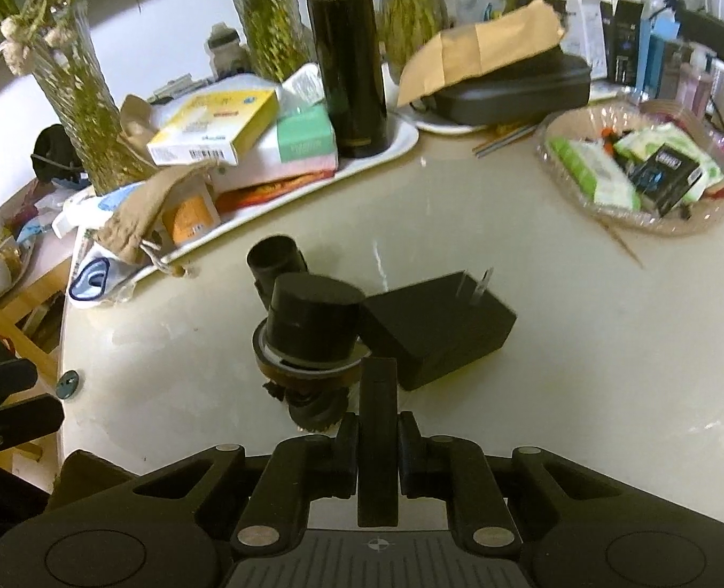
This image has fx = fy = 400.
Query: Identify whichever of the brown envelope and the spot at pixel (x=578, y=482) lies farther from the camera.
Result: The brown envelope
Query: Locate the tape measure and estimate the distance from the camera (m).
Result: Not in frame
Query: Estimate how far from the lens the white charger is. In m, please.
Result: Can't see any white charger
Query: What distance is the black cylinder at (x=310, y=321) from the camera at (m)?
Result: About 0.22m
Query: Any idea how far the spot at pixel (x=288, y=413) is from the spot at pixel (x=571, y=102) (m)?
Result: About 0.46m
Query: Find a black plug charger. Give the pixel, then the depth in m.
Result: (x=436, y=329), 0.22m
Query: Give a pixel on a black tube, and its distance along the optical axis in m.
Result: (x=277, y=260), 0.29m
